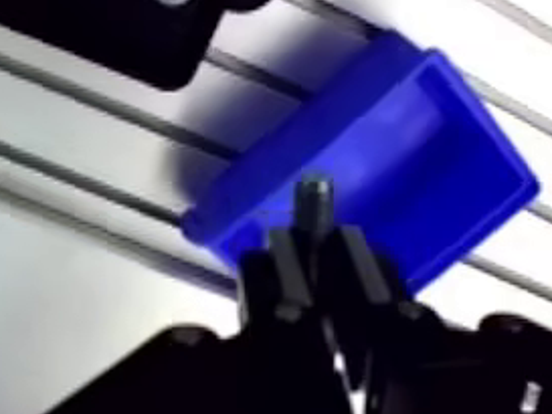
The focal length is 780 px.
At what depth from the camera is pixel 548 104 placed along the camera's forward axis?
0.46 m

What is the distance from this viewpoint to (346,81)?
412 millimetres

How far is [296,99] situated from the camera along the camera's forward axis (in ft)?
1.45

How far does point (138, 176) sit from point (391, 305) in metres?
0.32

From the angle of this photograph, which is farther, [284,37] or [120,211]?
[120,211]

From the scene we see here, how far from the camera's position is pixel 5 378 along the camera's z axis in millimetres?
483

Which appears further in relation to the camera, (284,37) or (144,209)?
(144,209)

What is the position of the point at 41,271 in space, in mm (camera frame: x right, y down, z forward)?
(-141, 40, 455)

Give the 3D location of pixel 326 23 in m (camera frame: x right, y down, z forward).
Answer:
(0.029, -0.102, 0.424)

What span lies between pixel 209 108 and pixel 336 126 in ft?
0.29

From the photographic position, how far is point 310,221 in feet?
0.58

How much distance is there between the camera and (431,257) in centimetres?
41.8

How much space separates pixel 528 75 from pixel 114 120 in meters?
0.25

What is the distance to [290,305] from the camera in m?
0.14

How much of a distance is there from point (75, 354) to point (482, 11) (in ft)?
1.08

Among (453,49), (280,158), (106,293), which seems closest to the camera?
(280,158)

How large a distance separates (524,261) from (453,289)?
5.2 centimetres

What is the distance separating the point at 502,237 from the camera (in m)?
0.50

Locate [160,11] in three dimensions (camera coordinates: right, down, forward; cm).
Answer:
(-6.0, -10.4, 39.9)

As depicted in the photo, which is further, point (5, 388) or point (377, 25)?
point (5, 388)

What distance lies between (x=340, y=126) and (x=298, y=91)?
0.07 metres

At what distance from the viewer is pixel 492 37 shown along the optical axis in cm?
43.7

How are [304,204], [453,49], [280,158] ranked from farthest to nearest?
1. [453,49]
2. [280,158]
3. [304,204]
